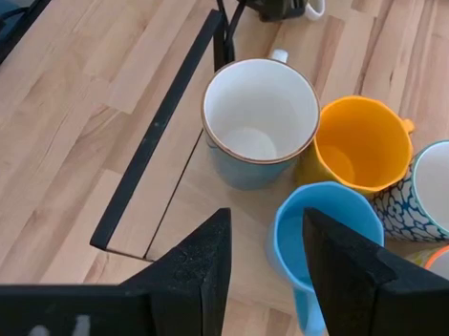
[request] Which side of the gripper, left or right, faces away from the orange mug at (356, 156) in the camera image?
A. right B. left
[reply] B
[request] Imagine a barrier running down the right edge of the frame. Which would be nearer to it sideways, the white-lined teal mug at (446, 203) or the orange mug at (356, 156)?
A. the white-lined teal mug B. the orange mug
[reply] A
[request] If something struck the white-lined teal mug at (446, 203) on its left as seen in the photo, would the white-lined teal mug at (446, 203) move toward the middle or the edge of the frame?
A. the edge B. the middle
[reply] A
